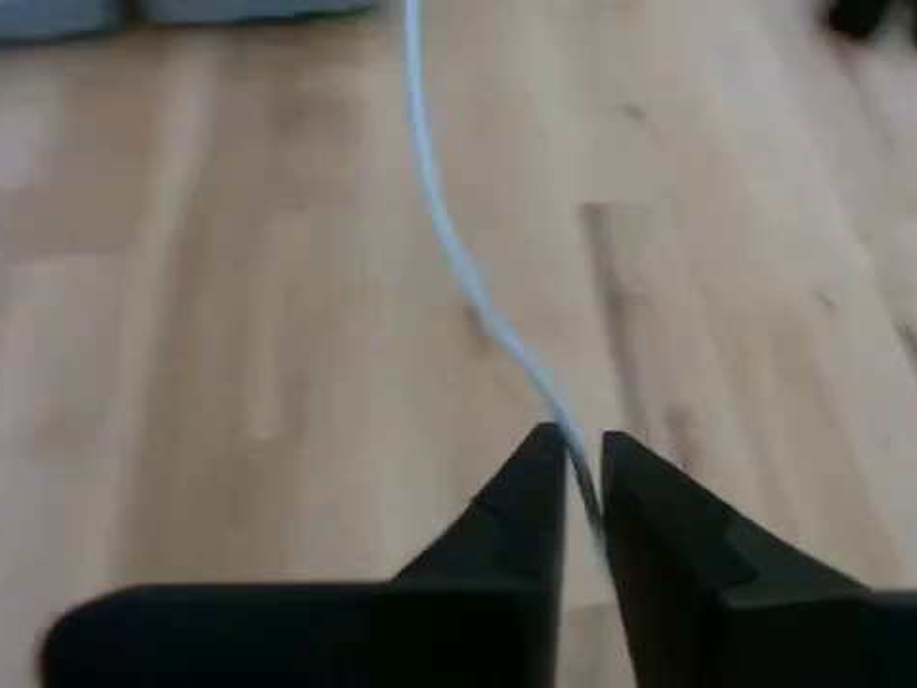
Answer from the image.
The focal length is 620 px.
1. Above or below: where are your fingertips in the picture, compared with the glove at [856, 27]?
below
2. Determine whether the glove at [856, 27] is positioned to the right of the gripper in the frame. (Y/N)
Y
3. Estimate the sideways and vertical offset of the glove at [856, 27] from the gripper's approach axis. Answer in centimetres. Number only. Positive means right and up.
18, 10
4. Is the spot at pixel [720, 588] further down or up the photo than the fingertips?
down
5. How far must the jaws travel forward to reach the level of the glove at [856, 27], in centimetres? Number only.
30
